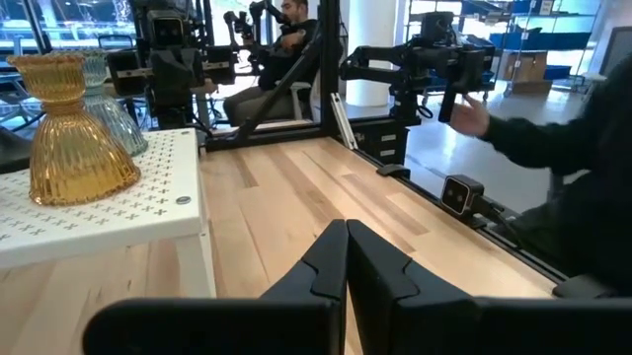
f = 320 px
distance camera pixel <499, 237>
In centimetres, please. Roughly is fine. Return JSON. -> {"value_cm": 41}
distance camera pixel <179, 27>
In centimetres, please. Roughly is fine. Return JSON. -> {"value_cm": 52}
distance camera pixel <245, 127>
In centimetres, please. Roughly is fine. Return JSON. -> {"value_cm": 74}
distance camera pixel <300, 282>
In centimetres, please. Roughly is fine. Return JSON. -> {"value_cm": 6}
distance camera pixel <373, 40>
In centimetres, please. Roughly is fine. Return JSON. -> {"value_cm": 387}
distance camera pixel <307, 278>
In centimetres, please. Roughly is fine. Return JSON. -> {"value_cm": 7}
